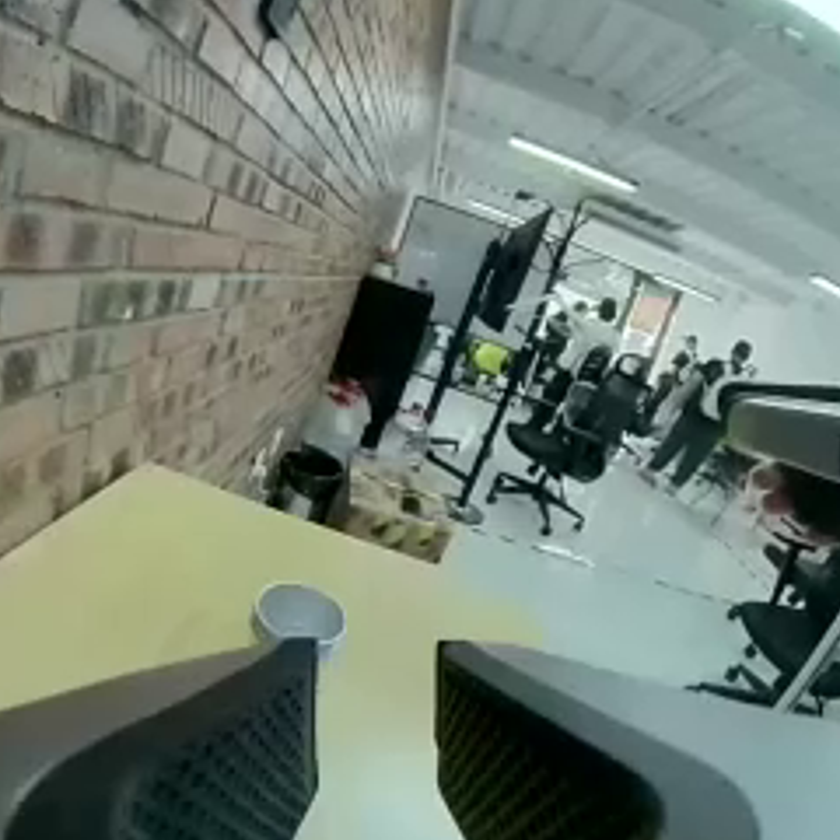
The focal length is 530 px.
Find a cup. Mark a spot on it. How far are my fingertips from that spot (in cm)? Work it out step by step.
Where the fingertips would meet: at (405, 630), depth: about 11.0 cm
Cup: at (299, 624), depth: about 43.8 cm
Ahead = object depth - fingertip depth = 43.8 - 11.0 = 32.8 cm
Right of the fingertips: about -6.9 cm
Down from the fingertips: about 15.5 cm
Total distance = sqrt(ahead^2 + right^2 + down^2) = sqrt(32.8^2 + (-6.9)^2 + 15.5^2) = 36.9 cm
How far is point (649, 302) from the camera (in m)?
4.044
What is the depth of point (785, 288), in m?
3.977
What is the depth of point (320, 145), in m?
1.120
